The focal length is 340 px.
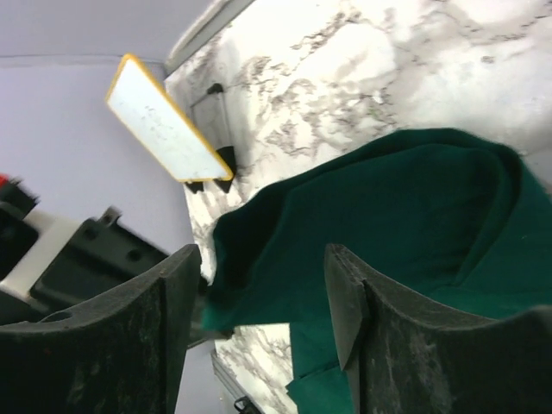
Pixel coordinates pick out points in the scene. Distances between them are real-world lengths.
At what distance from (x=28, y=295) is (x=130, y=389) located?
0.595ft

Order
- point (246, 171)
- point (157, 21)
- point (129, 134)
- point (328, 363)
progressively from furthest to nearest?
point (129, 134) > point (157, 21) > point (246, 171) > point (328, 363)

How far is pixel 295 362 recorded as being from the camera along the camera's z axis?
1.318 feet

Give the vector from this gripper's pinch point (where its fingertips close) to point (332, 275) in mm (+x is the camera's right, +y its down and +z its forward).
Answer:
(27, 7, -21)

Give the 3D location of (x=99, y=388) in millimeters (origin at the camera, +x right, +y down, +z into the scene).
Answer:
(-33, 34, 63)

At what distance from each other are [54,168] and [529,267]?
2.569 ft

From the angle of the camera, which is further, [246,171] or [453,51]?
[246,171]

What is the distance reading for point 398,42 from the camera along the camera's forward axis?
0.849 feet

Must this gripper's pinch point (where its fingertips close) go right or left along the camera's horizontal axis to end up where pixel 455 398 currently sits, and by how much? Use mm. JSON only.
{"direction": "right", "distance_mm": 33}

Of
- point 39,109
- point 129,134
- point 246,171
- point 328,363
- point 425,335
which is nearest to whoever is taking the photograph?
point 425,335

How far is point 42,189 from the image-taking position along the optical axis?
26.68 inches

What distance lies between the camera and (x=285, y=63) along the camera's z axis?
380mm

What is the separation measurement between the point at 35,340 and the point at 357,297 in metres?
0.07

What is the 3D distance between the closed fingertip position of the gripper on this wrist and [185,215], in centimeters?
72.1

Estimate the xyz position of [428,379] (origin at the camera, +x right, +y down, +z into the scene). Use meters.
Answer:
(0.026, 0.029, 0.057)

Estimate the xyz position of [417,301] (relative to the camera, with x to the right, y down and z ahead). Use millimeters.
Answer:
(34, 22, 81)

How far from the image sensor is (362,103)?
30.2 centimetres

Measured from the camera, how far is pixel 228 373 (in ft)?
2.76

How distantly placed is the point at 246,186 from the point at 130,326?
462 mm

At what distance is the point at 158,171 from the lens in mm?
795

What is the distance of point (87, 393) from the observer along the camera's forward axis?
61mm

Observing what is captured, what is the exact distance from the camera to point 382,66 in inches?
10.87

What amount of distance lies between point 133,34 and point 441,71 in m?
0.56

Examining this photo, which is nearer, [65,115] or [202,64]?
[202,64]

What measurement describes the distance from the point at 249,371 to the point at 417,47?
667 mm

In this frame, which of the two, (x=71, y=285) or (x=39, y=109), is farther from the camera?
(x=39, y=109)

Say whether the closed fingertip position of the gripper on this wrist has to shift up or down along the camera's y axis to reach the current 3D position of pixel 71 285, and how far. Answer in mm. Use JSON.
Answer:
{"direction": "down", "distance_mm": 30}
